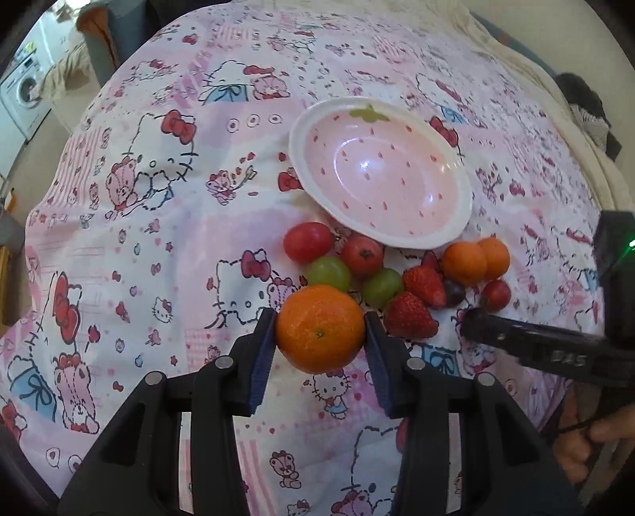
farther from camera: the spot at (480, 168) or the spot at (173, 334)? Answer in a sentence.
The spot at (480, 168) lies farther out.
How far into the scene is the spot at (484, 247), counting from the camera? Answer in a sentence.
I'd estimate 194 millimetres.
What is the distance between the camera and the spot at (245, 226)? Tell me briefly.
Depth: 174 millimetres.
